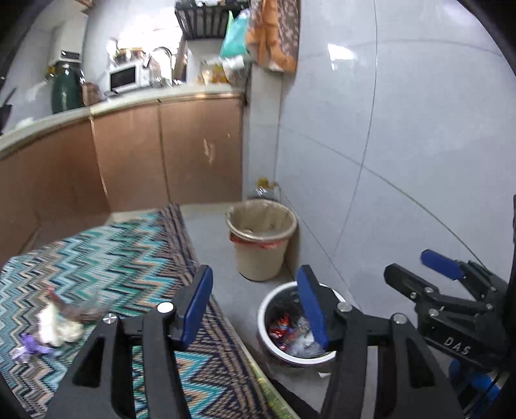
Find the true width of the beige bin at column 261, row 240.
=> 9.4 inches
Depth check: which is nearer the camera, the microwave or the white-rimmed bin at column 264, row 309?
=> the white-rimmed bin
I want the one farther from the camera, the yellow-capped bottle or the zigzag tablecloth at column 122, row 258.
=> the yellow-capped bottle
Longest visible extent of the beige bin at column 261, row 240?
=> 14.0 inches
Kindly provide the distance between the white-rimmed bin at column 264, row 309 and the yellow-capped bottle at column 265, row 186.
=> 23.3 inches
